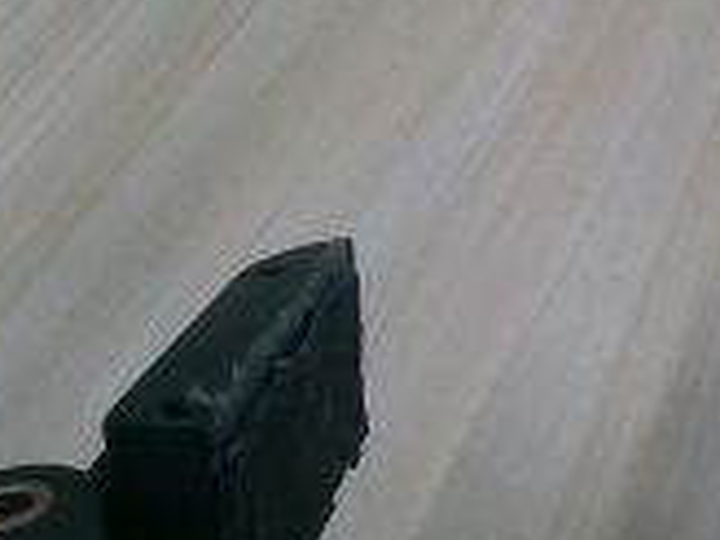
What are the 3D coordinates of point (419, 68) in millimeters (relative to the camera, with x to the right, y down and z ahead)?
(11, -36, 170)

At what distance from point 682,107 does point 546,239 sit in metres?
0.038

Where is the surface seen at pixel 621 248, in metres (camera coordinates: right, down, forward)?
(0.042, -0.003, 0.151)

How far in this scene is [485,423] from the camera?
139mm

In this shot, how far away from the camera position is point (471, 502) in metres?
0.134

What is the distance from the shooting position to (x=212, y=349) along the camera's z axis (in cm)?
7.9

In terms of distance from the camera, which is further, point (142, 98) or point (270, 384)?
point (142, 98)

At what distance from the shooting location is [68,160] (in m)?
0.164

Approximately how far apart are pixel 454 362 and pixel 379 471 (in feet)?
0.064

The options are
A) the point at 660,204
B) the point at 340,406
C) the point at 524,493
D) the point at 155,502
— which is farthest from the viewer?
the point at 660,204

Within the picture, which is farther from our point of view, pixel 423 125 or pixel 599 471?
pixel 423 125

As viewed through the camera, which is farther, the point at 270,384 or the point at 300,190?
the point at 300,190

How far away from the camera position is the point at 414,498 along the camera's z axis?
0.441 feet

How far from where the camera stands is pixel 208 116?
0.167m

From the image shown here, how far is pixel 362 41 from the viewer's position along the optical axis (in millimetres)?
173

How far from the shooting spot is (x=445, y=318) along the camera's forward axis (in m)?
0.147

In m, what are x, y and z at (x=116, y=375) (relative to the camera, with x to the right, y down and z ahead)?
(-0.033, 0.015, 0.146)

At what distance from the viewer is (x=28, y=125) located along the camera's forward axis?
0.548ft

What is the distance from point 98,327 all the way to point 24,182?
0.029 meters

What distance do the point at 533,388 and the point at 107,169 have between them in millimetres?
76

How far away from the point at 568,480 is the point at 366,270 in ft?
0.147

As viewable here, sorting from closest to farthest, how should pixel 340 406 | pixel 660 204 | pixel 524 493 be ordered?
1. pixel 340 406
2. pixel 524 493
3. pixel 660 204
